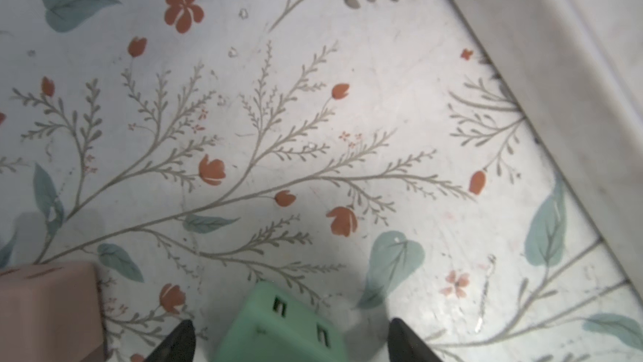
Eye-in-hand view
Would cropping away the left half of the photo leave the loose pink plug seen at column 21, row 326 in it? Answer: no
If this photo were flipped left-to-right, would the green plug seen at column 281, row 353 appear to the left or right of the loose pink plug seen at column 21, row 326? Answer: left
